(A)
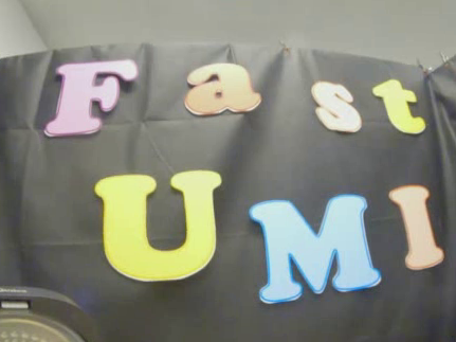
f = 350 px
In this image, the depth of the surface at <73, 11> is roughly 9.2 ft.
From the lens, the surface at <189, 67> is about 4.1 ft away.
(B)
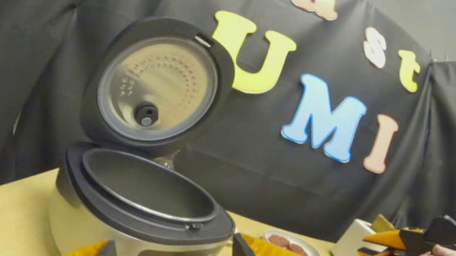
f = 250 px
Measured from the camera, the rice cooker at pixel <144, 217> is 0.7 ft away.
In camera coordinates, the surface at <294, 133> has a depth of 3.2 ft.
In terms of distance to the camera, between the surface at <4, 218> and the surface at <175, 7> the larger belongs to the surface at <175, 7>.
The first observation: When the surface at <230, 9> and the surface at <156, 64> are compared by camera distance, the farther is the surface at <230, 9>.
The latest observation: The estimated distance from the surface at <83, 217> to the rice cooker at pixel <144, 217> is 0.2 ft.
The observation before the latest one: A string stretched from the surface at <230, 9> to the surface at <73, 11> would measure 5.1 ft.
